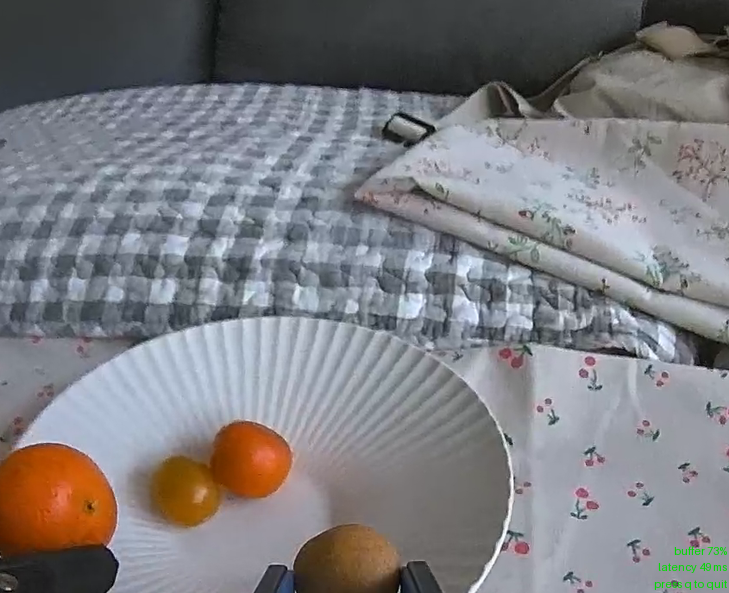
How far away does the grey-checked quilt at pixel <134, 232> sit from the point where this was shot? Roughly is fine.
about 41 centimetres
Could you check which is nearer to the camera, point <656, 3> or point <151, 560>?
point <151, 560>
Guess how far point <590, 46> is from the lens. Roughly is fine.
about 72 centimetres
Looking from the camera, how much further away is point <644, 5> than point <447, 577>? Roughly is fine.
about 52 centimetres
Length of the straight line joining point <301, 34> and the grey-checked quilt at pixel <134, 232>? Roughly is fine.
about 50 centimetres
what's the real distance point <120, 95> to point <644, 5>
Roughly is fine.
about 69 centimetres
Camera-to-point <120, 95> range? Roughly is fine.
about 80 centimetres
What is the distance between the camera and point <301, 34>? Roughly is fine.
about 80 centimetres
